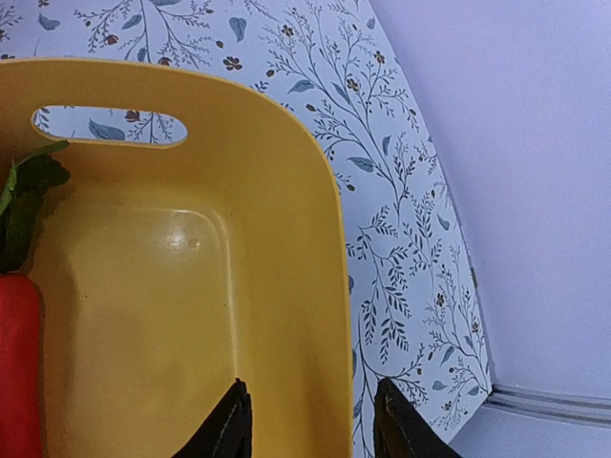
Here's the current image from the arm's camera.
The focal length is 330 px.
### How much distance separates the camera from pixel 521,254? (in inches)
13.5in from the camera.

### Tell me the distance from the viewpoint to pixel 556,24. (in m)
It's 0.217m away.

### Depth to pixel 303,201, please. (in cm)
Maybe 15.0cm.

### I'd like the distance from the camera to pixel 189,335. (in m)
The camera is 0.200m from pixel 189,335.

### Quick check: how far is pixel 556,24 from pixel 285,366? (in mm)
Best guess: 390mm.

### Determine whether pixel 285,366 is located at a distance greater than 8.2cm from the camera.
Yes.

